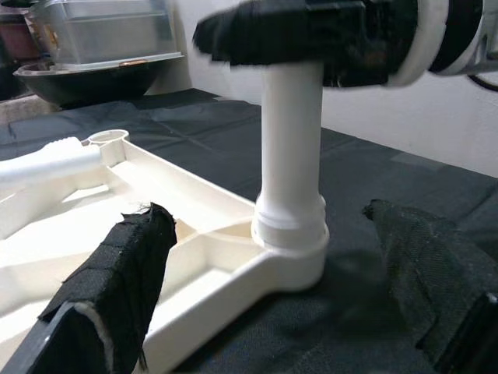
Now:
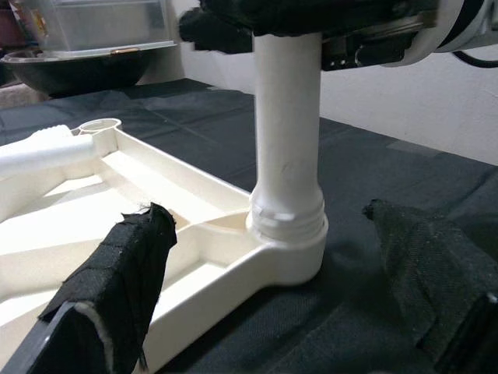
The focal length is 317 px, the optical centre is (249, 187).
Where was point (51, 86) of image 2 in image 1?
[62, 97]
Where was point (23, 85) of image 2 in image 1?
[36, 96]
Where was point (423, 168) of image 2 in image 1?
[427, 181]
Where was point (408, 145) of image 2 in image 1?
[412, 157]
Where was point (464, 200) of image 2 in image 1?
[467, 213]
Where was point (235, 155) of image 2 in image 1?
[240, 167]
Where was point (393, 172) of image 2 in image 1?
[396, 185]
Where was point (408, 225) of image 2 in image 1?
on the gripper
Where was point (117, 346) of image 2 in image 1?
on the gripper
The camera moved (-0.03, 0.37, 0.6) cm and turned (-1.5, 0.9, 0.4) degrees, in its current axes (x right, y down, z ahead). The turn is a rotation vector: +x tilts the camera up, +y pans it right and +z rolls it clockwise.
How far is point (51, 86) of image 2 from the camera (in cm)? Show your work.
Match in image 1: (62, 97)
Lens distortion: small
With the camera's turn undone = (62, 97) rotated by (1.5, -0.9, -0.4) degrees = (53, 88)
Disparity in x = 53 - 51 = 2 px, too small to triangulate
Depth by eye ≈ 79.7 cm
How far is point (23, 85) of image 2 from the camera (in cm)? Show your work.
Match in image 1: (36, 96)
Lens distortion: small
With the camera's turn undone = (36, 96) rotated by (1.5, -0.9, -0.4) degrees = (26, 87)
Disparity in x = 26 - 23 = 3 px, too small to triangulate
Depth by eye ≈ 93.1 cm
